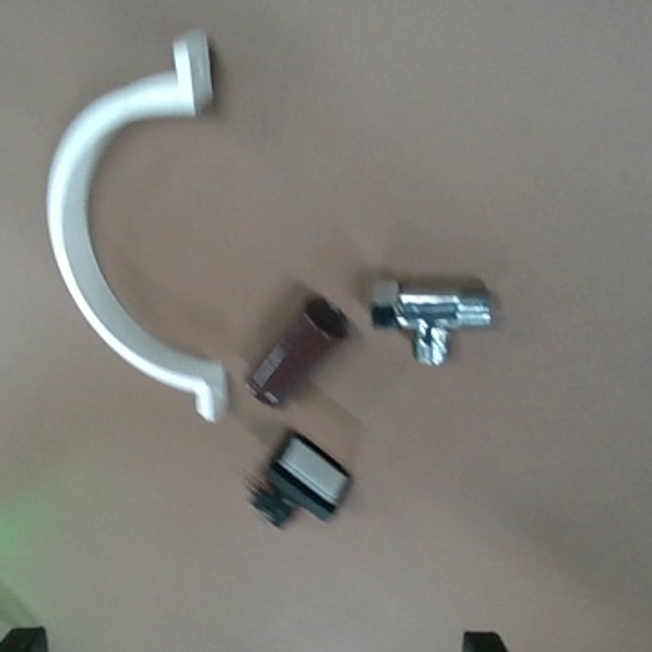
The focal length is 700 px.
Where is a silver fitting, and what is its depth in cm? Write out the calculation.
Location: (424, 310)
Edge pixels: (373, 323), (491, 323)
Span in pixels = 491 − 373 = 118 px
Physical span ≈ 5.8 cm
Distance = focal length × physical span ÷ span in pixels = 700 × 5.8 ÷ 118 = 34.4 cm
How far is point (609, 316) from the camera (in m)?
0.34
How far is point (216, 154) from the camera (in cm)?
35.3
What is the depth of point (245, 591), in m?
0.51
